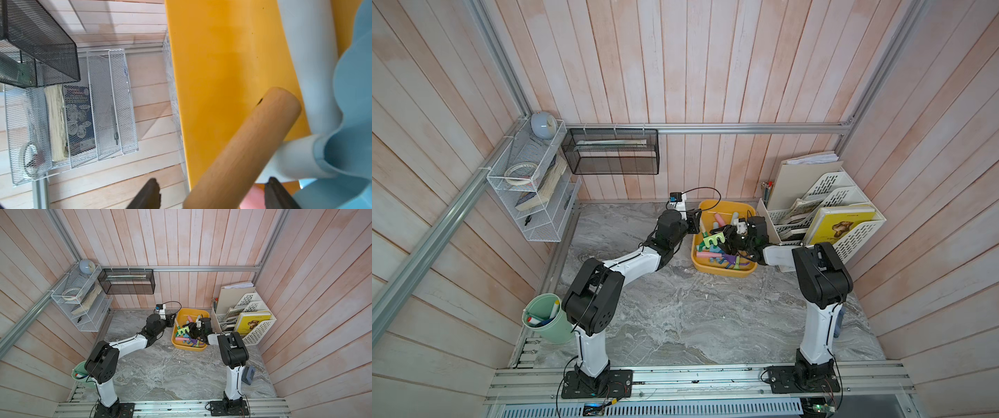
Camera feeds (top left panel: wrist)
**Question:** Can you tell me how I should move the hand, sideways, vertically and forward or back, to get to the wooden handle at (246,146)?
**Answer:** Right 1.6 centimeters, up 1.9 centimeters, forward 0.8 centimeters

